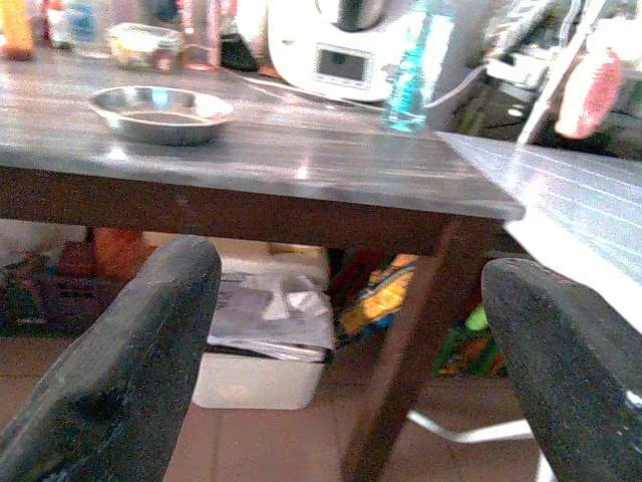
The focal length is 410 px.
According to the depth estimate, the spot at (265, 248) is 101.3 cm from the camera.
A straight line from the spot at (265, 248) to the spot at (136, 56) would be 49.8 cm long.
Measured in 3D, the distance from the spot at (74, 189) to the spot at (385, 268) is 64.5 cm.
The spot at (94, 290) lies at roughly 99.1 cm from the camera.
